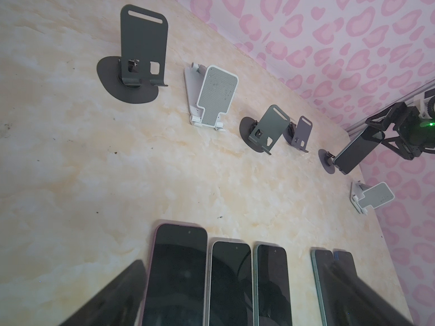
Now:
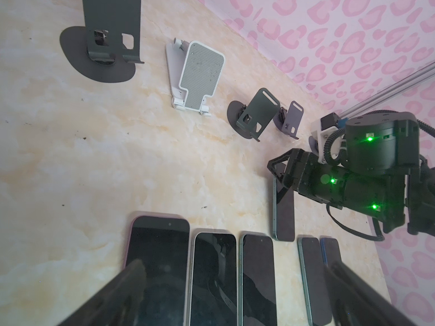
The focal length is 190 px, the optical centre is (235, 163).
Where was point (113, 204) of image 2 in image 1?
[139, 212]
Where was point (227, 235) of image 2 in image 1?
[242, 245]
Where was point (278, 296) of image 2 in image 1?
[293, 308]
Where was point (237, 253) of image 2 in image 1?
[252, 262]
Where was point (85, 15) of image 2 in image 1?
[122, 48]
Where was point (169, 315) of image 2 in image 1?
[189, 321]
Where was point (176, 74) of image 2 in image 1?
[193, 94]
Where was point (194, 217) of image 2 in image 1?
[211, 227]
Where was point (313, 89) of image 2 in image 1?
[321, 104]
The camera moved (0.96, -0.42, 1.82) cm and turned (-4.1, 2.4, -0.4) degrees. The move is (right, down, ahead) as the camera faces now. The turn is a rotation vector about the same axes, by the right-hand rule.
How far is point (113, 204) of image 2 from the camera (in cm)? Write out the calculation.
Same point in image 1: (139, 212)
Lens distortion: small
Without the rotation = (139, 212) rotated by (4.1, -2.4, 0.4) degrees = (130, 198)
Parallax in x = 130 - 113 = 17 px
Pixels from centre = 130 - 235 = -105 px
Depth = (focal length * move right - pixels from centre * move ahead) / parallax = (190 * 0.96 - (-105) * 1.82) / 17 = (182.4 - (-191.1)) / 17 = 373.5 / 17 = 22.0 cm
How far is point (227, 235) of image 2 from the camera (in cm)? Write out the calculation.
Same point in image 1: (242, 245)
Lens distortion: small, but non-square pixels can throw off triangulation
Depth by eye ~ 28.7 cm
